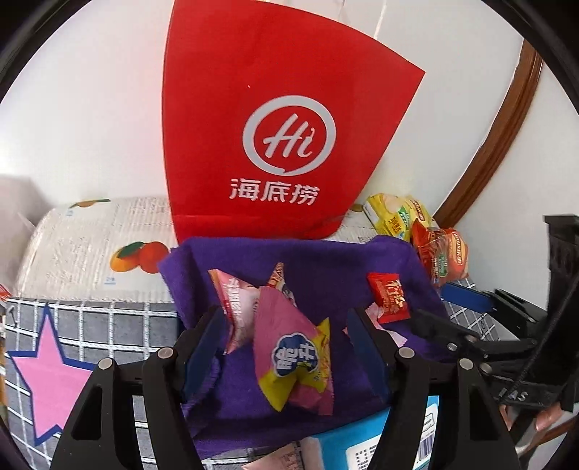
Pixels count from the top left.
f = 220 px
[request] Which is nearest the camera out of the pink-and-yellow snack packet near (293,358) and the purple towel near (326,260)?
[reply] The pink-and-yellow snack packet is the nearer one.
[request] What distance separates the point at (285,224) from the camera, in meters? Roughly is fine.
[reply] I'd estimate 0.27 m.
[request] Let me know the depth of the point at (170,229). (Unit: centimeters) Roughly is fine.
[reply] I'd estimate 28 cm.
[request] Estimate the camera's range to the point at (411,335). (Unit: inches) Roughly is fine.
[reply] About 10 in from the camera.
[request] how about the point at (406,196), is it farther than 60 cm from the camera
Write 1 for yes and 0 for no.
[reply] 0
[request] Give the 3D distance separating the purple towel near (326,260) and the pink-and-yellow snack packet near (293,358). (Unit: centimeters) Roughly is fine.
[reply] roughly 16 cm
